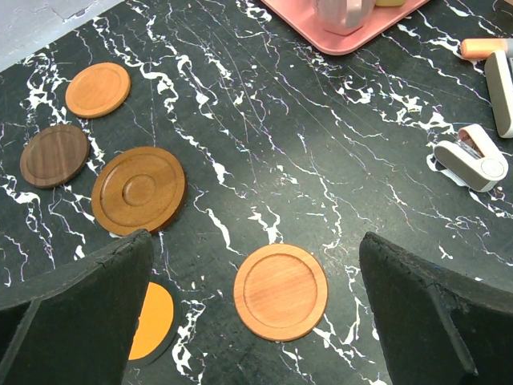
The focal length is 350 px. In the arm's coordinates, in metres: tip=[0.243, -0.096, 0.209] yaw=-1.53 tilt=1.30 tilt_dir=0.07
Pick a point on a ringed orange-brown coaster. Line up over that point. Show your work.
Ringed orange-brown coaster: pixel (280, 284)
Going straight down, the gripper lands at: (280, 298)
Error right in the picture ≈ 0.001 m
Error up in the picture ≈ 0.014 m
Picture right, in the arm's axes = (cos(yaw), sin(yaw)) = (cos(-1.53), sin(-1.53)) = (0.041, -0.999)
Picture up, in the arm's axes = (-sin(yaw), cos(yaw)) = (0.999, 0.041)
Move = error right × picture right + error up × picture up = 0.001 × (0.041, -0.999) + 0.014 × (0.999, 0.041) = (0.014, 0.000) m
Goal = tip + move = (0.243, -0.096) + (0.014, 0.000) = (0.257, -0.096) m
Length of the move = √(0.014² + 0.000²) = 0.014 m
Lined up to begin with (within 0.02 m)? 0.014 < 0.02, so yes
